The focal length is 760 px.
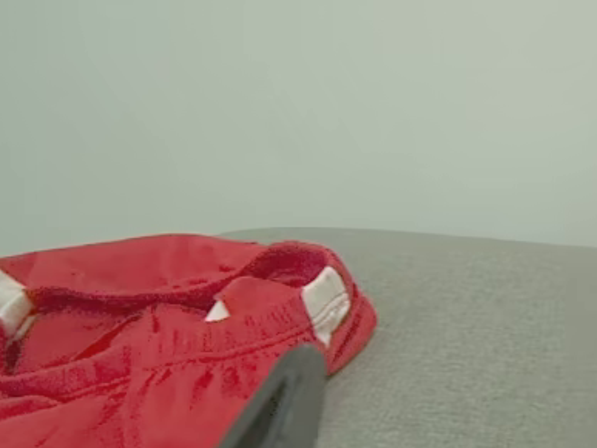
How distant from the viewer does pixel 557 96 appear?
25.27 inches

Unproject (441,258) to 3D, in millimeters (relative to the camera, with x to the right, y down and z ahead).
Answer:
(92, 21, 482)

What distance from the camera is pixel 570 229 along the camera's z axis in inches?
26.27

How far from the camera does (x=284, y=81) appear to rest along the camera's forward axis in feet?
2.392

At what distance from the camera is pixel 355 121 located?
2.344 ft

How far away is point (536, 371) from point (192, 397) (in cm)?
15.5

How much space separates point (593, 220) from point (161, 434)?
1.606ft

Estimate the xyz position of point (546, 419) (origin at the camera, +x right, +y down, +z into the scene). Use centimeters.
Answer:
(10.5, 8.2, 30.0)

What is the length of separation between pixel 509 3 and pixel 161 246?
0.356 meters

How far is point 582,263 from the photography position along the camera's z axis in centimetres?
45.7

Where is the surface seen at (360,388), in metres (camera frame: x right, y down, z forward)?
(0.028, 0.076, 0.343)

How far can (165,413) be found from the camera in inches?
12.03

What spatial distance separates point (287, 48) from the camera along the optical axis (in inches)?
28.28

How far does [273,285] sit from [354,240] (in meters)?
0.185

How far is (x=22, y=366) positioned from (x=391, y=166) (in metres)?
0.414

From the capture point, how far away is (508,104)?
25.94 inches

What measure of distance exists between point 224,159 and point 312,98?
0.364 feet

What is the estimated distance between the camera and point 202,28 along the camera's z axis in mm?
741
